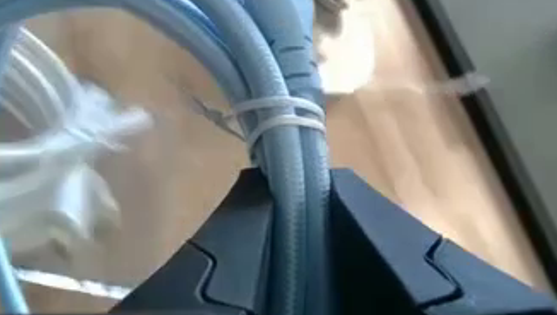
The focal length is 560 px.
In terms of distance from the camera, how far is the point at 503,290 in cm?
6.6

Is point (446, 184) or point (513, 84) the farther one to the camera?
point (513, 84)

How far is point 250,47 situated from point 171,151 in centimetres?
25.9

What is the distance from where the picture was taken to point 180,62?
383 millimetres

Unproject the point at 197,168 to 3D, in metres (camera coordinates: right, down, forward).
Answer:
(-0.052, 0.007, 0.357)

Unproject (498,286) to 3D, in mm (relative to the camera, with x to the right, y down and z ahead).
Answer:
(25, 15, 66)

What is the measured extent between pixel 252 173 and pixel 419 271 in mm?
42

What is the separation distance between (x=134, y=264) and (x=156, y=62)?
0.448 feet

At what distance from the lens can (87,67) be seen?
34.3 cm

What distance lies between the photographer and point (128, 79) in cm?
35.5

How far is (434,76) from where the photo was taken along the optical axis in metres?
0.528

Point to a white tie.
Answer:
(284,117)

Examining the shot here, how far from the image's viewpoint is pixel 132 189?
329 mm

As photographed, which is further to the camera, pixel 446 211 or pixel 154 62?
pixel 446 211

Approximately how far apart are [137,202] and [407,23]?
1.112 ft

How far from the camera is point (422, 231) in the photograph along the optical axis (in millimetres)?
81

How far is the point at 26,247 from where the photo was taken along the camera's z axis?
0.281 metres

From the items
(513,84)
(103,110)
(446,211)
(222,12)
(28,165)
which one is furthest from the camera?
(513,84)
